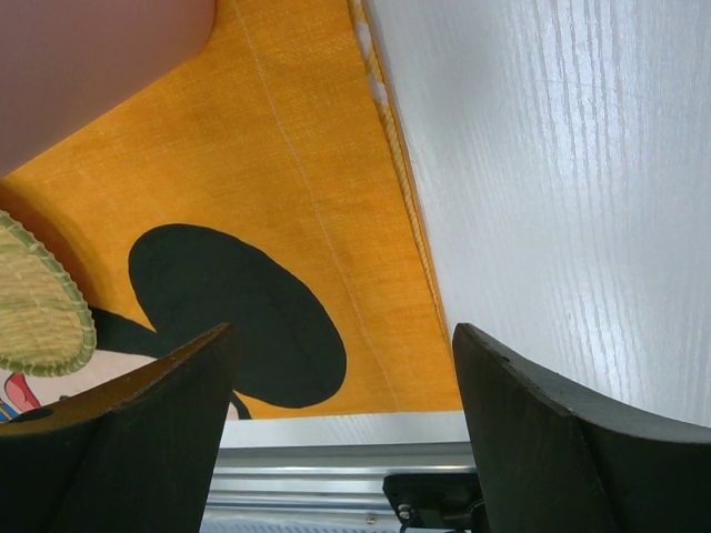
Checking: how far is pixel column 601, row 505 from my camera right now?
(A) 2.5 inches
(B) 5.3 inches
(C) 3.6 inches
(D) 1.7 inches
=> (A) 2.5 inches
Compare pixel column 133, row 88 with pixel column 522, row 200: which one is closer to the camera?
(A) pixel column 522, row 200
(B) pixel column 133, row 88
=> (B) pixel column 133, row 88
What's the range from the camera to pixel column 268, row 154?
(A) 4.0 inches
(B) 1.9 inches
(C) 8.4 inches
(D) 17.6 inches
=> (C) 8.4 inches
If you stretched a string from pixel column 601, row 505 straight to pixel column 284, row 422, how long would it be?
(A) 6.5 inches
(B) 12.5 inches
=> (B) 12.5 inches
What's the camera depth reading for pixel column 284, row 422?
(A) 13.9 inches
(B) 24.8 inches
(C) 44.3 inches
(D) 79.2 inches
=> (A) 13.9 inches
